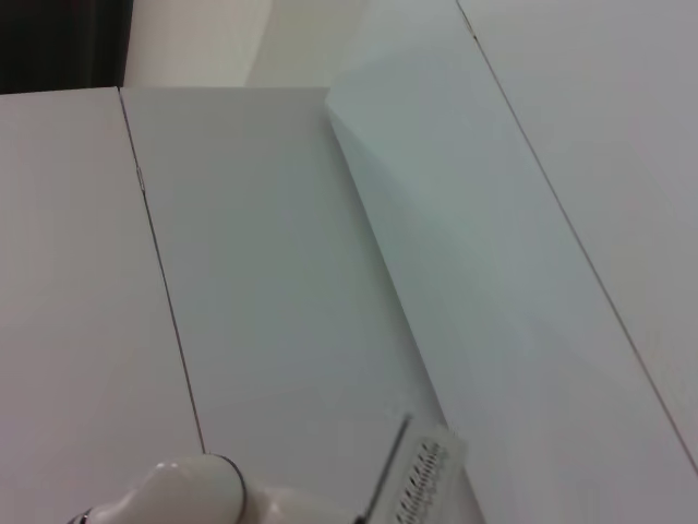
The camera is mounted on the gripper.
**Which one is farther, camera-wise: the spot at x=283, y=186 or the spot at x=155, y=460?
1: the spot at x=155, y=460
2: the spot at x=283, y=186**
2: the spot at x=283, y=186

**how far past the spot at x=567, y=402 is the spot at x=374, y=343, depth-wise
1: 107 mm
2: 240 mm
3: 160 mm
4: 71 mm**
2: 240 mm

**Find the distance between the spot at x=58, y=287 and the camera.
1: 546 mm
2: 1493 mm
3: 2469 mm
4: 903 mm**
4: 903 mm

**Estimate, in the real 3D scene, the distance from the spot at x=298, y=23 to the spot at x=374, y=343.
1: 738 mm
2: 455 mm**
1: 738 mm

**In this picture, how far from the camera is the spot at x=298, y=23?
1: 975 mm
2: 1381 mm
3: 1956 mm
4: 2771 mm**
2: 1381 mm

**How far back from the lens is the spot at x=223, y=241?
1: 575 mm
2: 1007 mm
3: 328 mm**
2: 1007 mm

